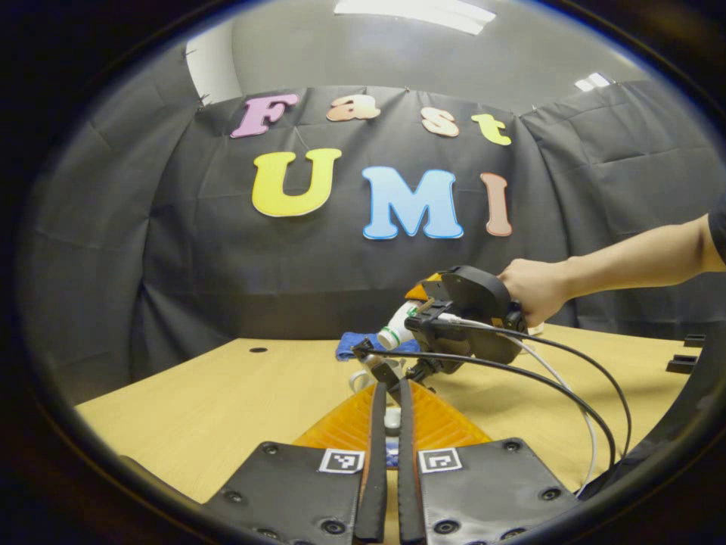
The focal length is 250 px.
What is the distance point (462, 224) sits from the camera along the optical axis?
861 millimetres

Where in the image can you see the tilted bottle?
[398, 325]

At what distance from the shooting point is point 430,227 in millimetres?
846

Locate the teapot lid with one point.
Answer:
[392, 418]

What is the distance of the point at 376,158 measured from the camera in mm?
878

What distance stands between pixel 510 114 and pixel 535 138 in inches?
11.79

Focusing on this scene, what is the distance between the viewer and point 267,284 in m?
0.79

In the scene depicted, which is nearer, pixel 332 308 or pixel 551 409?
pixel 551 409

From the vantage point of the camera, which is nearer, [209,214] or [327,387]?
[327,387]

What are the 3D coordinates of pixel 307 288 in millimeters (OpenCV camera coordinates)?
(-189, 59, 801)

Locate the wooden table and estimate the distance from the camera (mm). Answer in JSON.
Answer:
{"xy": [220, 401], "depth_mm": 306}

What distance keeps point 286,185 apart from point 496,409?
3.153 feet

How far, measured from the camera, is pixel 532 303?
222 mm

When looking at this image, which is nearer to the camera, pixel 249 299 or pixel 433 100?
pixel 249 299

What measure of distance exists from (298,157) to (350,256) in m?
0.52

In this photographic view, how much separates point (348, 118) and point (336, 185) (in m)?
0.45

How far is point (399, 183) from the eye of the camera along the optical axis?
864 millimetres

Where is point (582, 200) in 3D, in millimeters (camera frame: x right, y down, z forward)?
(933, -372, 670)

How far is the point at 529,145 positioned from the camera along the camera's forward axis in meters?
0.89

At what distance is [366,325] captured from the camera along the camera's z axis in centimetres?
81.3
